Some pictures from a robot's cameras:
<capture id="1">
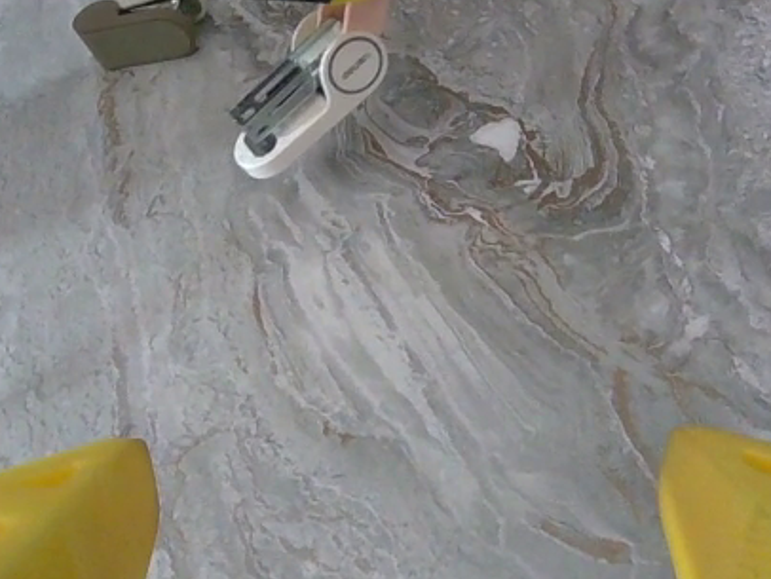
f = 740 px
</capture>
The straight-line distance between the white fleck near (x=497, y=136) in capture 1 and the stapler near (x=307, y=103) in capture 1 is 79 mm.
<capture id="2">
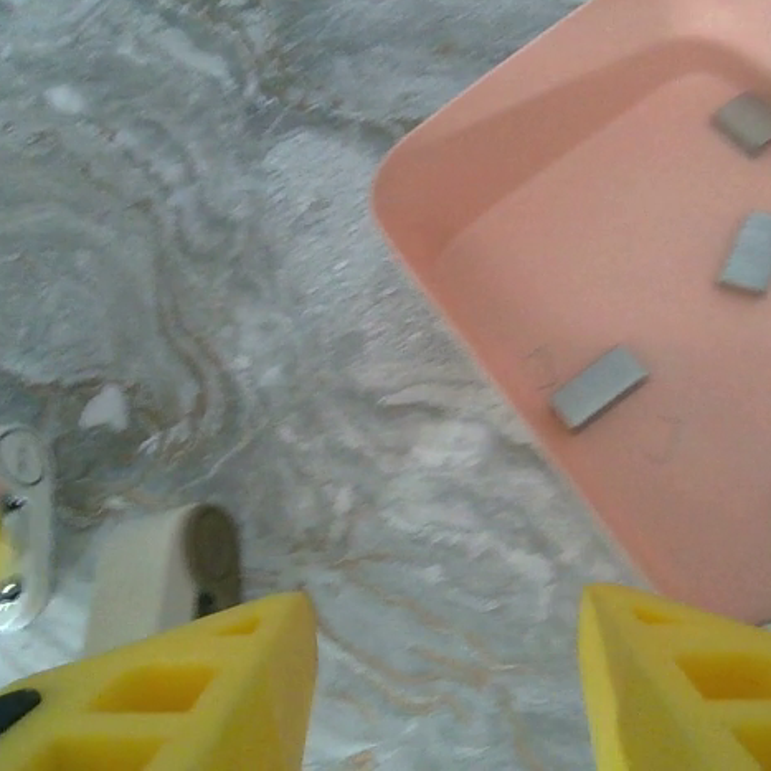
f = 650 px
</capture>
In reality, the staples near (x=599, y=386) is 13 mm wide.
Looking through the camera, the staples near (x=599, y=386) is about 180 mm away.
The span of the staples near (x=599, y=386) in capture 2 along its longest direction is 27 mm.
